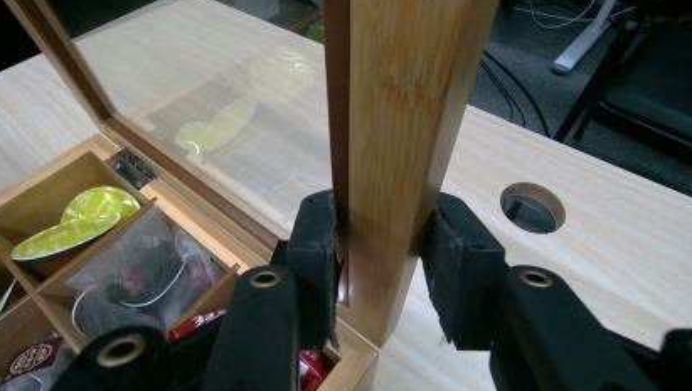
1. Does the gap between the lens and the surface at (x=154, y=316) exceed 31 centimetres? Yes or no?
No.
2. Between the surface at (x=596, y=248) and the surface at (x=376, y=128), which is at greater depth? Tell me briefly.
The surface at (x=596, y=248) sits farther back.
3. does the camera sit more than 2.7 centimetres from the surface at (x=268, y=329)
Yes or no?
Yes.
4. What distance is the surface at (x=662, y=127) from the camera at in cm? Roughly is fine. Tell me briefly.
66 centimetres from the camera.
5. Roughly how far is the surface at (x=662, y=127) from the surface at (x=403, y=344) in the actual scene in cm? Roughly is fine. Tell me briefly.
They're about 73 centimetres apart.
